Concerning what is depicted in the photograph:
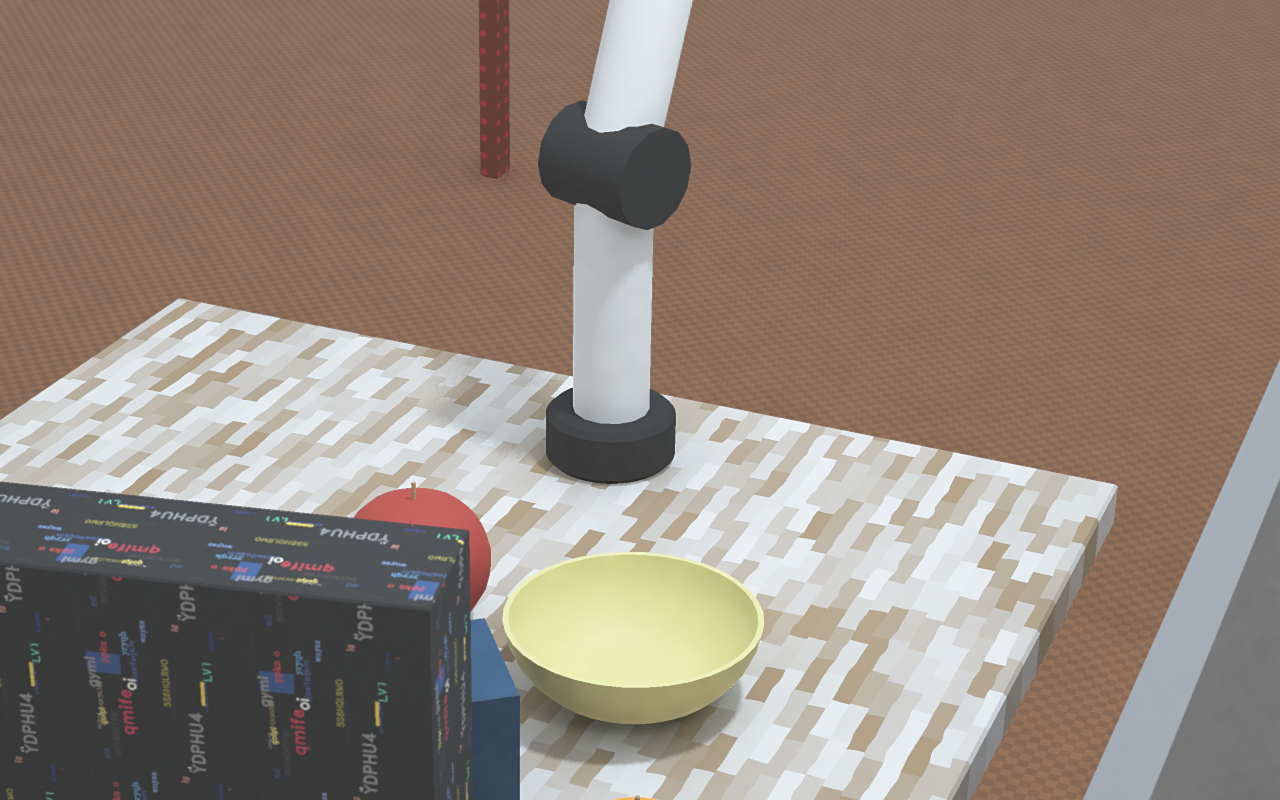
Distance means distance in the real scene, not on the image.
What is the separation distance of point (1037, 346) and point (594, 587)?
6.891 feet

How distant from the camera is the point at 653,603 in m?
1.382

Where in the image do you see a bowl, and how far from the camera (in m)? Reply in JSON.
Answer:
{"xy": [633, 634], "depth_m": 1.377}

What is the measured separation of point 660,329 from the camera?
3423 millimetres

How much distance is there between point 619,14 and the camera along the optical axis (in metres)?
1.463

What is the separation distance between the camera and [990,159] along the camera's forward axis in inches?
159.06

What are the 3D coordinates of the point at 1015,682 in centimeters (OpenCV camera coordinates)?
(20.5, 15.4, 136.4)

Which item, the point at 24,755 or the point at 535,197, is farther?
the point at 535,197

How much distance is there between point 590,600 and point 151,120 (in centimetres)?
291.8

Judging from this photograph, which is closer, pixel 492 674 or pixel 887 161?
pixel 492 674

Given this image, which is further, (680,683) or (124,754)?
(680,683)

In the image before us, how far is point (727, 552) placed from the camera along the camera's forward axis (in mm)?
1479

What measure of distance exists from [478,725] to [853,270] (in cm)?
246.2

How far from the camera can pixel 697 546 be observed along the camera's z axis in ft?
4.870

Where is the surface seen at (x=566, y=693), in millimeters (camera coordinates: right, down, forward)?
(-37, 150, 1277)

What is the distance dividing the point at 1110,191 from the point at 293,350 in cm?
242.7

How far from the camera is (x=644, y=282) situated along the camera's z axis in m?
1.518

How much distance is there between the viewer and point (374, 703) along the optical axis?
0.838 metres
